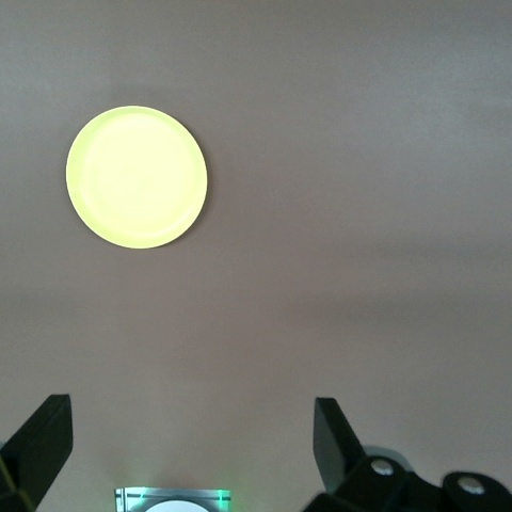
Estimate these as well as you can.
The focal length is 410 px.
[request] How far is the yellow plate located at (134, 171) from the fingertips, broken down into sideways, up-down and forward-back in inches?
[reply] left 4.2 in; up 5.1 in; forward 16.1 in
